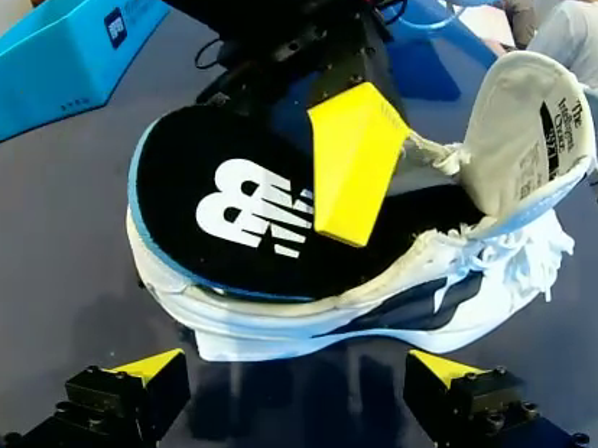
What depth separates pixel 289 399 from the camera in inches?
6.62

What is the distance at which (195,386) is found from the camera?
16.9cm

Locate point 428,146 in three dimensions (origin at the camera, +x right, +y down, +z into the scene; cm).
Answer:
(6.1, -3.7, 13.3)

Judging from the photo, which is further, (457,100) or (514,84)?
(457,100)

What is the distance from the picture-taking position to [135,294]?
0.654 feet

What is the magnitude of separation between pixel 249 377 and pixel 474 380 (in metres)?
0.146

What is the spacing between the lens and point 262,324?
0.120 metres

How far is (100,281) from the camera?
20.3 cm

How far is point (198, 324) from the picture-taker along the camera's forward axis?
128 mm

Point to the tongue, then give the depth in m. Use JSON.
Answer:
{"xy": [530, 132], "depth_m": 0.091}

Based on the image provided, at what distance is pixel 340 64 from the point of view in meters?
0.096

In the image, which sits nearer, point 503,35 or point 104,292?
point 104,292

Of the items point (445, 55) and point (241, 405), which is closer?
point (241, 405)

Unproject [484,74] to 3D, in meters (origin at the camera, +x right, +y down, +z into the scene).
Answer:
(0.294, -0.243, 0.379)

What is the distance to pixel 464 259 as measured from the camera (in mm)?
116

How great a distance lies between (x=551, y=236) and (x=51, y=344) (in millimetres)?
377

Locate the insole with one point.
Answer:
(227, 204)

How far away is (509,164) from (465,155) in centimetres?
2.6

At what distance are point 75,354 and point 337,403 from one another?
0.196m
